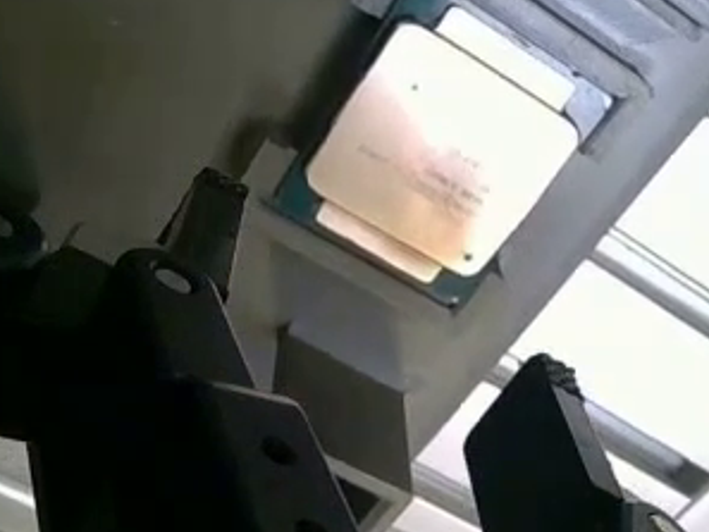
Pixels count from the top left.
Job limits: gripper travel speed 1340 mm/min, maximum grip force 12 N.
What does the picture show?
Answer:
A black gripper's fingers are near a grey fixture holding a computer processor with a shiny metal lid.
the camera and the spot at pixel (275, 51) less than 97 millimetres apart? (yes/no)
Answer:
no
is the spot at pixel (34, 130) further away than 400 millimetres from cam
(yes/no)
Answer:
no
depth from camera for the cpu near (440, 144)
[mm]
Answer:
181 millimetres
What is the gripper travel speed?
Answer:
The gripper travel speed is 1340 mm/min.
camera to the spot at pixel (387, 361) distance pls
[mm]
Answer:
220 millimetres
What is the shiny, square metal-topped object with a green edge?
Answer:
A CPU
